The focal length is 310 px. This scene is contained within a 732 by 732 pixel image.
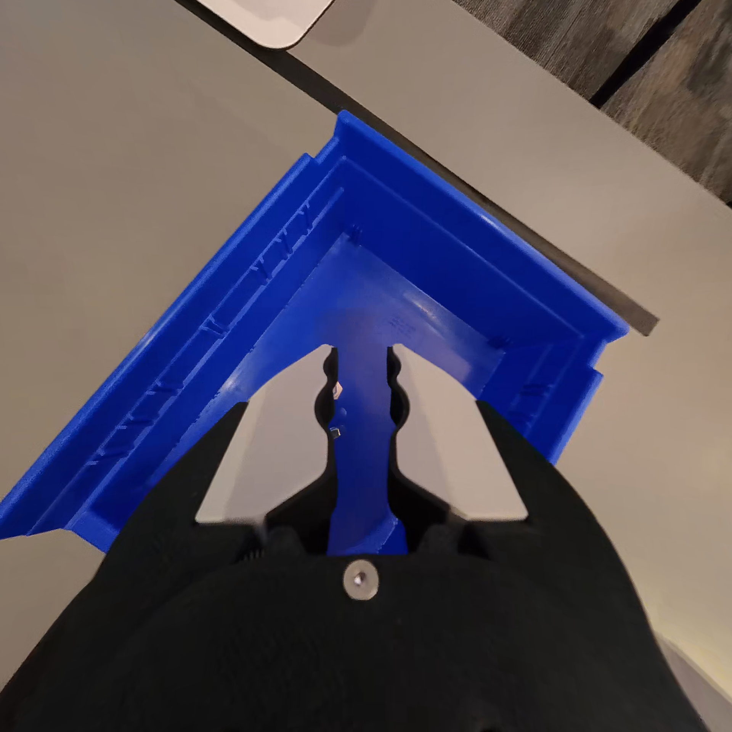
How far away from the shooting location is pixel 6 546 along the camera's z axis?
8.78 inches

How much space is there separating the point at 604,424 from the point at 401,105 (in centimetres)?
35.9

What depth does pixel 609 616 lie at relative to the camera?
49mm

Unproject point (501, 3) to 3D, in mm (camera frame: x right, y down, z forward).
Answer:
(523, -1403, 1188)

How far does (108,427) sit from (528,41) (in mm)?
1806

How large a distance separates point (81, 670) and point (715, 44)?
2.398 meters

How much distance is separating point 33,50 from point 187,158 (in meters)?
0.152

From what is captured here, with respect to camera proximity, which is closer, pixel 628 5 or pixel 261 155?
pixel 261 155

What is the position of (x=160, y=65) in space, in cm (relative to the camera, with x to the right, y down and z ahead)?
(-18.0, -26.3, 26.9)

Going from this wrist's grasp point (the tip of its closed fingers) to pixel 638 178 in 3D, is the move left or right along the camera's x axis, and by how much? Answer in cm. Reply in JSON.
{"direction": "right", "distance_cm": 28.5}

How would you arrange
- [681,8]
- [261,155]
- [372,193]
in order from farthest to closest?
[681,8], [261,155], [372,193]

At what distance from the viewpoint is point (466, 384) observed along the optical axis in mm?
273

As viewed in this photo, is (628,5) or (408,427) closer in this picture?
(408,427)

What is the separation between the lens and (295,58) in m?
0.286

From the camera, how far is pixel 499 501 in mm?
67

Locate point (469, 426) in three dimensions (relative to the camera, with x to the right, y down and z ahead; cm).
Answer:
(2.9, 1.7, 8.6)

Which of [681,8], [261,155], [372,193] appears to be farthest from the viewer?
[681,8]

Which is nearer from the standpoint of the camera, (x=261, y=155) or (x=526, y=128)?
(x=261, y=155)

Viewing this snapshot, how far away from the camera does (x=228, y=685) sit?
0.131 feet

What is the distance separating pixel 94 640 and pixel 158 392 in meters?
0.159

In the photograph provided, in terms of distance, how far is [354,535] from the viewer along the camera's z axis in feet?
0.824

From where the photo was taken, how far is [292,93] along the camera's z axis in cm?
28.2

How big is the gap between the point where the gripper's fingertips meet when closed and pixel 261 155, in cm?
24.0

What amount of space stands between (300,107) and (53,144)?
207mm

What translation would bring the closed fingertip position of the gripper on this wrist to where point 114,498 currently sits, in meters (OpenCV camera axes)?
(-0.168, 0.096, 0.062)

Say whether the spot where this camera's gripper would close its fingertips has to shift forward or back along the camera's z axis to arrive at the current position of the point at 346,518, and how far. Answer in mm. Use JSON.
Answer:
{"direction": "forward", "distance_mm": 106}

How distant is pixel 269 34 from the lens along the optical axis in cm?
28.0
